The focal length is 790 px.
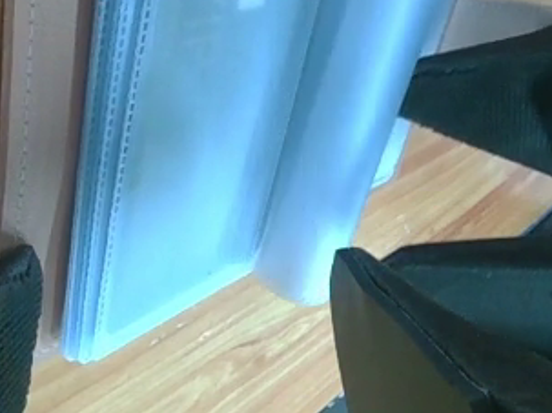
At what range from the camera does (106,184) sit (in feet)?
0.456

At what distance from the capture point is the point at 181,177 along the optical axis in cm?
15.7

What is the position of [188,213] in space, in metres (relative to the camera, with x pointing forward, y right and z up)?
(0.166, -0.019, -0.001)

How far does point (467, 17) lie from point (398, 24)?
0.298 feet

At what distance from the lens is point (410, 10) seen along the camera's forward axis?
168 mm

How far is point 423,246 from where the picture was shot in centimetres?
17.4

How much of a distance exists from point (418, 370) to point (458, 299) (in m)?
0.083

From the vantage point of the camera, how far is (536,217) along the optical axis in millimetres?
512

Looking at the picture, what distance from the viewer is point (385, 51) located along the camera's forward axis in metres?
0.171

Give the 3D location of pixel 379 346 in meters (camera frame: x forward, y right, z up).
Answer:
(0.112, 0.014, -0.019)

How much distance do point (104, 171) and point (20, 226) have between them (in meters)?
0.020

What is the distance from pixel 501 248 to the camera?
0.558ft

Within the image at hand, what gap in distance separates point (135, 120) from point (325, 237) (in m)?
0.072

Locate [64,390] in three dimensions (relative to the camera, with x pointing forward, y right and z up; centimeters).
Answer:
(18.5, -5.1, -4.4)

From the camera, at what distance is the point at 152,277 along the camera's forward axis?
6.52 inches

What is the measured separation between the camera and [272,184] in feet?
0.623

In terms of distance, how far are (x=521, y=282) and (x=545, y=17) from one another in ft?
0.377
